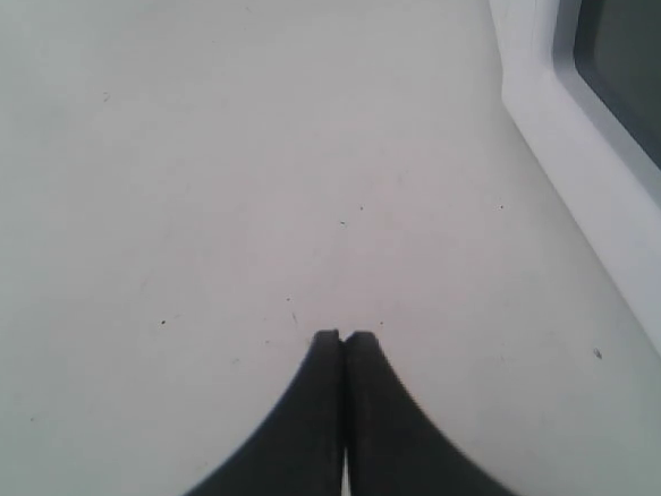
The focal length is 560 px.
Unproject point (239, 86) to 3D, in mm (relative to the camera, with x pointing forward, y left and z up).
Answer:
(452, 74, 132)

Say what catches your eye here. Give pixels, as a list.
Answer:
- door (611, 191)

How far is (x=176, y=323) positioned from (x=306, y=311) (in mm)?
70

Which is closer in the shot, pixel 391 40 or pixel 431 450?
pixel 431 450

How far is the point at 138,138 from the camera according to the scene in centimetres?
42.2

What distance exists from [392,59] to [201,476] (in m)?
0.341

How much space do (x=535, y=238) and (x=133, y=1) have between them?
0.510m

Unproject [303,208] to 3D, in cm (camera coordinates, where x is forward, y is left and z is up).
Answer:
(34.6, 1.7, 2.4)

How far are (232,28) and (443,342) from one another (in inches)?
15.31

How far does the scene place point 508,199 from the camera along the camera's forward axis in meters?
0.328

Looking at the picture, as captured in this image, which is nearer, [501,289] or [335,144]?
[501,289]

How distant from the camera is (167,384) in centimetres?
27.5

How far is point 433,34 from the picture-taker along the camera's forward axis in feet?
1.537

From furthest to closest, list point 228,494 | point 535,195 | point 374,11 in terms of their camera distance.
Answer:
1. point 374,11
2. point 535,195
3. point 228,494

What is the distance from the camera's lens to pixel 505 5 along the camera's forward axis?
0.390m

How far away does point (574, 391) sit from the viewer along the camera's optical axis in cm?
24.7

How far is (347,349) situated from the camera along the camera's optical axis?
106mm

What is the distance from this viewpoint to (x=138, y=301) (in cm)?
31.2
